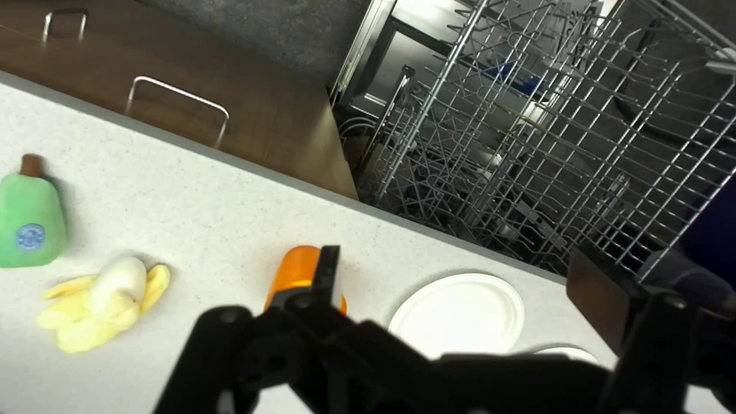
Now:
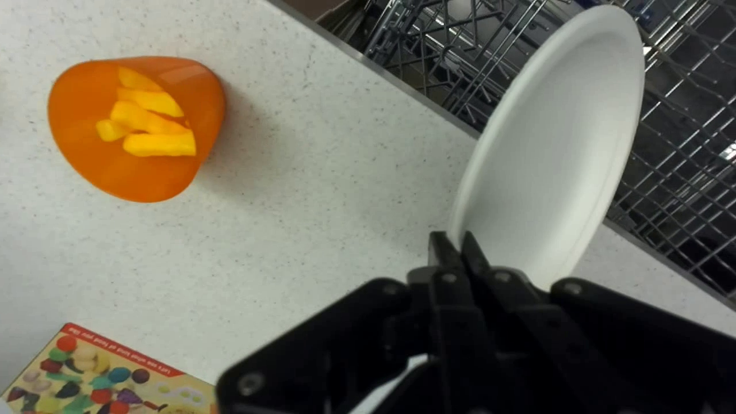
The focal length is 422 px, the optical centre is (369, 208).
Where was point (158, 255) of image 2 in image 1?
hidden
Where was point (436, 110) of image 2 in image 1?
[449, 242]
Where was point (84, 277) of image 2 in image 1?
hidden
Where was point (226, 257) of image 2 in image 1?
hidden
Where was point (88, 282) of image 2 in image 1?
hidden
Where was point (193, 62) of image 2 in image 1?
[312, 249]
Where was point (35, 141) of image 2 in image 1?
[200, 309]
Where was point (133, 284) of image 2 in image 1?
hidden
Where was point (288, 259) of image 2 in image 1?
hidden
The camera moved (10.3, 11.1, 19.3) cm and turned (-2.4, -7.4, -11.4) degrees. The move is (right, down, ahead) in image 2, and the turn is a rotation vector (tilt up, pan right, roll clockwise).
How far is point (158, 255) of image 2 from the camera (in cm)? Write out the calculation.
In image 1: hidden, so can't triangulate
Depth ≈ 36.0 cm
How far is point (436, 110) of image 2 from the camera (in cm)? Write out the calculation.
In image 1: (449, 242)
Lens distortion: small
Corrected for the turn = (449, 242) rotated by (2.4, 7.4, 11.4) degrees = (500, 246)
Disparity in y = 246 - 110 = 136 px
Pixels from centre = 246 - 208 = 38 px
Depth = (focal length * move down - pixels from centre * move ahead) / disparity = (422 * 11.1 - 38 * 19.3) / 136 = (4684.2 - 733.4) / 136 = 3950.8 / 136 = 29.1 cm
